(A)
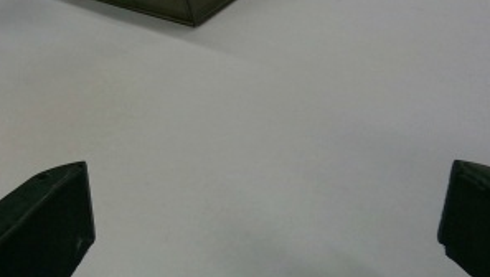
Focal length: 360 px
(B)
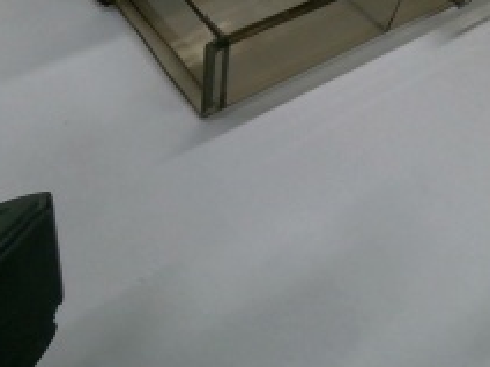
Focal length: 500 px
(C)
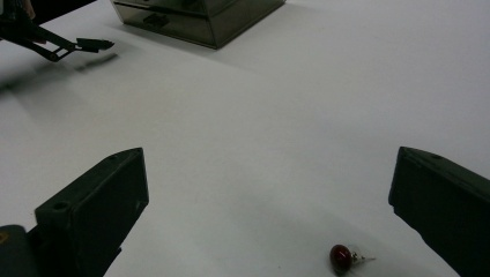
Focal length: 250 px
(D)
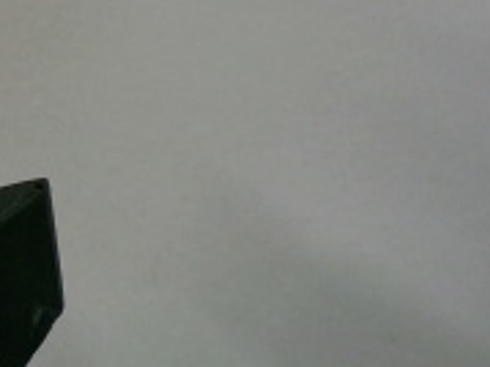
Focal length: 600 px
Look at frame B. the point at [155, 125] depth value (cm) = 15.5
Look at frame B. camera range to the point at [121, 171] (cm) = 14.5
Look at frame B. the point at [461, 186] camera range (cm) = 15.2
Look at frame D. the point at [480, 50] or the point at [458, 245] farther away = point at [480, 50]
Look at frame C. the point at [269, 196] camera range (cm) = 14.7
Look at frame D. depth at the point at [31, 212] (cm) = 8.4
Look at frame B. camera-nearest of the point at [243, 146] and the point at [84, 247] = point at [84, 247]
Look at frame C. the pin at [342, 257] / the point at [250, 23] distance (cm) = 27.3
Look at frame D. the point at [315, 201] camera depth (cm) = 14.1
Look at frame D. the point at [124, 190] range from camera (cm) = 15.7
